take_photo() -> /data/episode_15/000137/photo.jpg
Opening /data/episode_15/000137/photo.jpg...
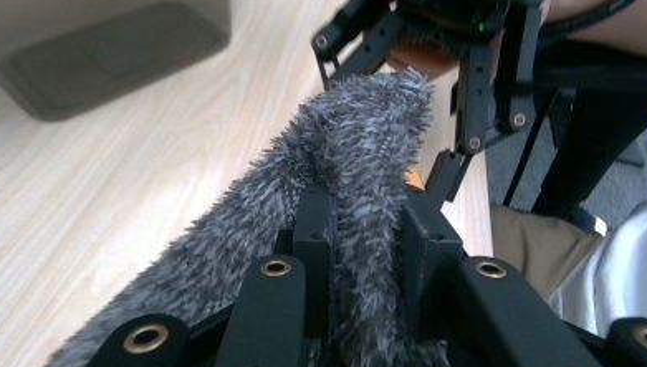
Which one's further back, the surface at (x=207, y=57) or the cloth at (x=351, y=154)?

the surface at (x=207, y=57)

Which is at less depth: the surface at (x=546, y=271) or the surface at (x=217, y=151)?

the surface at (x=217, y=151)

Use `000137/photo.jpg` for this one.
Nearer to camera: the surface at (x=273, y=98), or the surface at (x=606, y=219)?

the surface at (x=273, y=98)

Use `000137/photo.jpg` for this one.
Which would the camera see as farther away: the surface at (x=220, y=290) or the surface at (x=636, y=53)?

the surface at (x=636, y=53)

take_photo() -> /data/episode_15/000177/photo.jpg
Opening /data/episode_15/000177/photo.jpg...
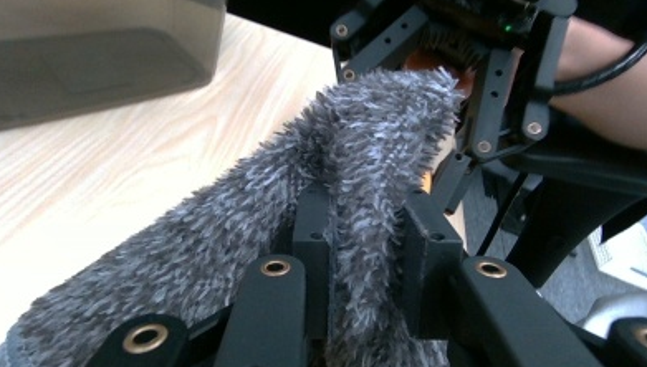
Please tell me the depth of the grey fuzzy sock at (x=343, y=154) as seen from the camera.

around 3.7 in

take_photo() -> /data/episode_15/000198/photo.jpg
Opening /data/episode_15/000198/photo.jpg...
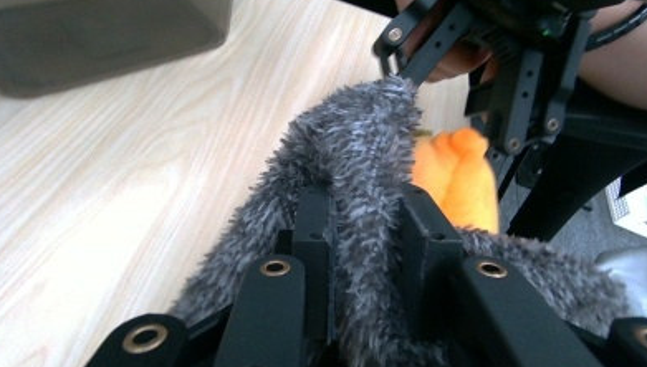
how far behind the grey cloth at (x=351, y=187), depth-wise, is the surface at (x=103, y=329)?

around 3.9 in

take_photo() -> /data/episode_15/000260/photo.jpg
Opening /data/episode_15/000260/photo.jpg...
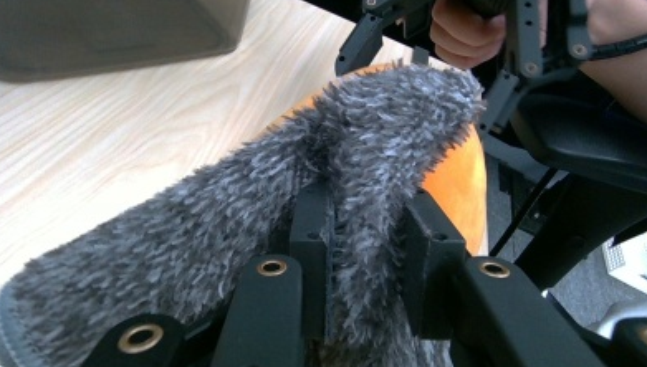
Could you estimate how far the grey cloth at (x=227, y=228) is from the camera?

around 3.9 in

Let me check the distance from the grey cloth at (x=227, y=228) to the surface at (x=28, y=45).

around 9.1 in

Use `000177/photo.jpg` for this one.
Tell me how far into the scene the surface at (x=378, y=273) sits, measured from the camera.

around 3.3 in

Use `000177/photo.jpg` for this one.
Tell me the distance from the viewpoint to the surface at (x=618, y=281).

around 50.0 in

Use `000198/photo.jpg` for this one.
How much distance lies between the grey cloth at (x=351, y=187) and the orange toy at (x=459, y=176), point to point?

around 2.8 in

